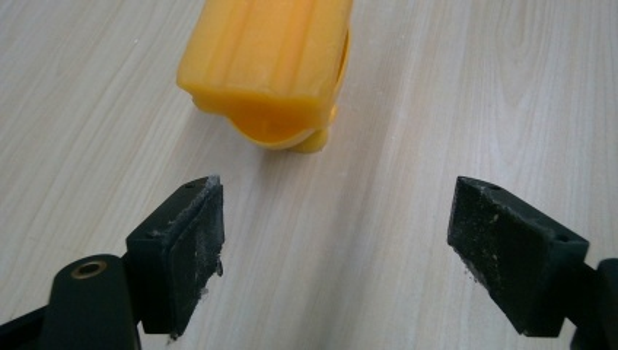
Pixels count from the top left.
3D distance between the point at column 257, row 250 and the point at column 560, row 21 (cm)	28
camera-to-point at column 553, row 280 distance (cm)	7
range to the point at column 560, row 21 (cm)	24
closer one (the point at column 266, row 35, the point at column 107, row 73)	point at column 266, row 35
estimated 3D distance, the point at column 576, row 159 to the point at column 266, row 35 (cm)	20
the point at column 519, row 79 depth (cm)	22
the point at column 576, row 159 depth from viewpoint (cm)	20
